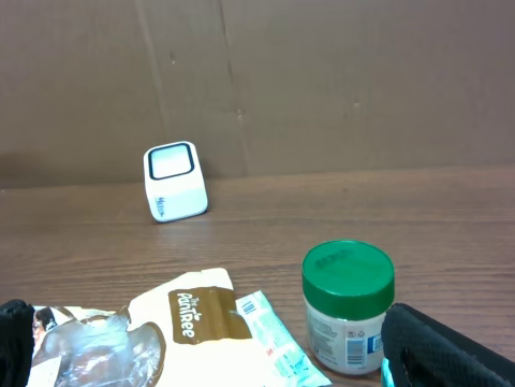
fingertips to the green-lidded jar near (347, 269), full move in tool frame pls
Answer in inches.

3.7 right; 3.4 down; 5.4 forward

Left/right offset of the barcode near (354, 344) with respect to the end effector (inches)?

3.8 right

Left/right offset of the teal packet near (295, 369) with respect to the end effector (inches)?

2.2 right

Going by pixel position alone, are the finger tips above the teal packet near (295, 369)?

yes

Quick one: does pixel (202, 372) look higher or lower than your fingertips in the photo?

lower

